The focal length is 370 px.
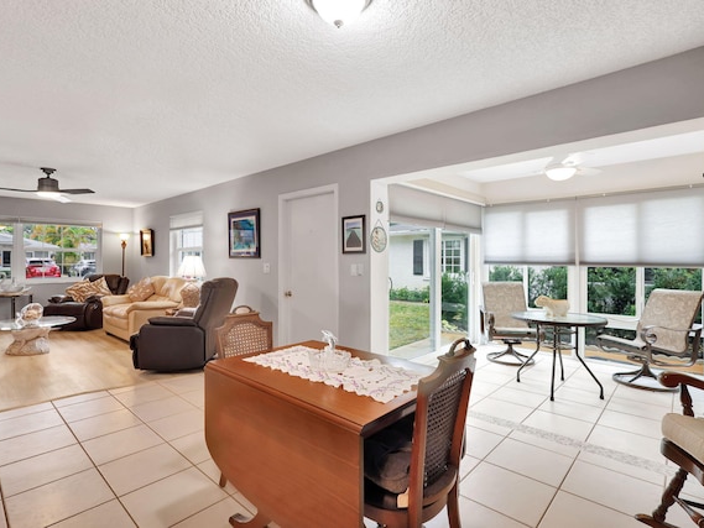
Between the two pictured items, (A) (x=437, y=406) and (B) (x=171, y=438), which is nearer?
(A) (x=437, y=406)

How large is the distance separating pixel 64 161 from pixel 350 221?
3430 mm

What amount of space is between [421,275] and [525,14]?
3241 mm

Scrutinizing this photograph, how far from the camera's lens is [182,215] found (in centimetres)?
615

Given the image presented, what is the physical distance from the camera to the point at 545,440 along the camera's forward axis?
8.63 ft

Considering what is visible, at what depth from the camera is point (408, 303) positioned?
4555mm

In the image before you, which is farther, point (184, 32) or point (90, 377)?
point (90, 377)

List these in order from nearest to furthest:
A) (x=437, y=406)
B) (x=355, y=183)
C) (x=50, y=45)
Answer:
(x=437, y=406) < (x=50, y=45) < (x=355, y=183)

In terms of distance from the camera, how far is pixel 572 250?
15.9 feet

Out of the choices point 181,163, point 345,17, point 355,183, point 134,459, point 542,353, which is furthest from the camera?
point 542,353

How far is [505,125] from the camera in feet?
8.90

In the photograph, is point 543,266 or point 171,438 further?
point 543,266

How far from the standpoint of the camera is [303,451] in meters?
1.36

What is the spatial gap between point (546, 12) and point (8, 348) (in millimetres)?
6704

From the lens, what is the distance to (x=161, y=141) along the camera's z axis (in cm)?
350

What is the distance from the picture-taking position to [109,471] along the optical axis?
210cm

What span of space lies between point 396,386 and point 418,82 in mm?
1886

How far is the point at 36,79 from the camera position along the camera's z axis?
7.34ft

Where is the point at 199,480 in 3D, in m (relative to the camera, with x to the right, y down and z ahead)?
(-0.87, 1.23, 2.06)

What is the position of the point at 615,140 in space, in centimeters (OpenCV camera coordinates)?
(167, -78, 240)

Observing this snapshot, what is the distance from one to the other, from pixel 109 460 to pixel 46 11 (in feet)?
8.02

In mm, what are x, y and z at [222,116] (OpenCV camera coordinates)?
(-1049, -1185, 2921)

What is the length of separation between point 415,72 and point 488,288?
3.33 meters
